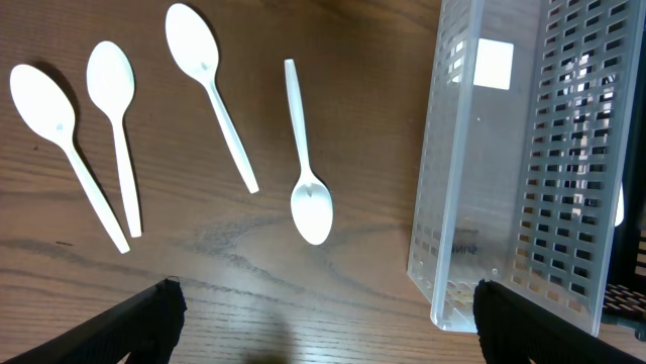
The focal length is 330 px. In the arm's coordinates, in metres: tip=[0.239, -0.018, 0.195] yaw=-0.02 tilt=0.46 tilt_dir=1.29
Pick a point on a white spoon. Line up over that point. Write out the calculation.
White spoon: at (313, 211)
Going straight down, the gripper lands at: (294, 216)
Gap right in the picture ~ 0.018 m
Gap up in the picture ~ 0.004 m
Picture right, in the arm's axes = (cos(yaw), sin(yaw)) = (cos(-0.02), sin(-0.02)) = (1.000, -0.020)
Picture up, in the arm's axes = (-sin(yaw), cos(yaw)) = (0.020, 1.000)
Move = gap right * picture right + gap up * picture up = 0.018 * (1.000, -0.020) + 0.004 * (0.020, 1.000) = (0.018, 0.004) m
New position = tip + move = (0.239, -0.018) + (0.018, 0.004) = (0.257, -0.014) m
Distance to move = sqrt(0.018**2 + 0.004**2) = 0.018 m
Already lined up (within 0.02 m)? 0.018 < 0.02, so yes
